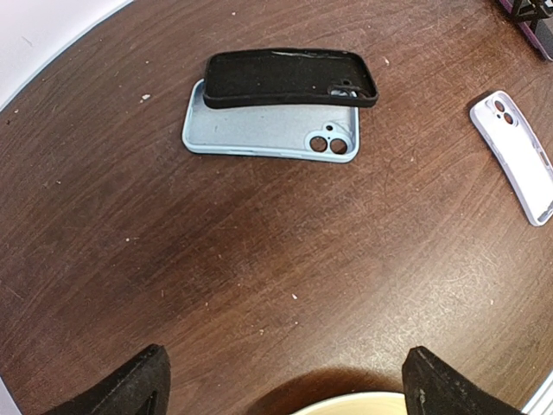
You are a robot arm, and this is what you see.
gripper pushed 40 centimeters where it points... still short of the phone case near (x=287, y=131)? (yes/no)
No
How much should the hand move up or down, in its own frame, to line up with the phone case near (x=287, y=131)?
Up by 5.2 centimeters
